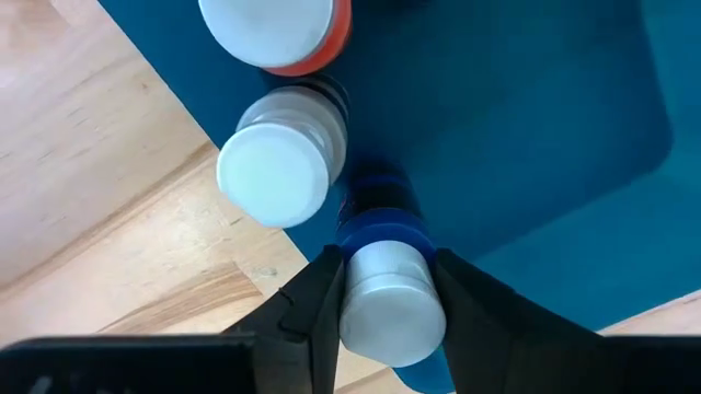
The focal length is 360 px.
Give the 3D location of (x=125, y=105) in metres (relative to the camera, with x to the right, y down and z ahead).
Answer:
(-0.115, -0.048, 0.177)

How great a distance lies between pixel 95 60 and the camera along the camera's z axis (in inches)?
6.62

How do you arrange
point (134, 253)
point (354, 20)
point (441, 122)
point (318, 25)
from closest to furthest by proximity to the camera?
1. point (318, 25)
2. point (354, 20)
3. point (441, 122)
4. point (134, 253)

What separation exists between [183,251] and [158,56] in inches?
5.33

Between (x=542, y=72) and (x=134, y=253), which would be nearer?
(x=542, y=72)

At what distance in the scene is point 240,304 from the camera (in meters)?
0.229

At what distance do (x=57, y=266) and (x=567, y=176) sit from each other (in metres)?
0.304

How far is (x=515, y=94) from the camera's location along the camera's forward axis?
0.576ft

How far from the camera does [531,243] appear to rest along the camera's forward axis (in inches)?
8.08

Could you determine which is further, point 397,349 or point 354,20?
point 354,20

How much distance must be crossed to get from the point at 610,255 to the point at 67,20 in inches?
11.09

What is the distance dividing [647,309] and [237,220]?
202 mm

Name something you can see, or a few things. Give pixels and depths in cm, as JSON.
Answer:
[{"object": "blue paint bottle", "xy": [378, 219], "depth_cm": 10.6}, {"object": "red bottle", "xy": [286, 26], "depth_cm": 7.2}]

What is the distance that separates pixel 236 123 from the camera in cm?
11.7

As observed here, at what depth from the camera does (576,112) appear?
179 millimetres

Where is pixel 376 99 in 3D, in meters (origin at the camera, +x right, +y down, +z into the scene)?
(0.011, -0.050, 0.175)

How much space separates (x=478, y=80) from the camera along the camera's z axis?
0.173m

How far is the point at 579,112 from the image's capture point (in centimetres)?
17.9
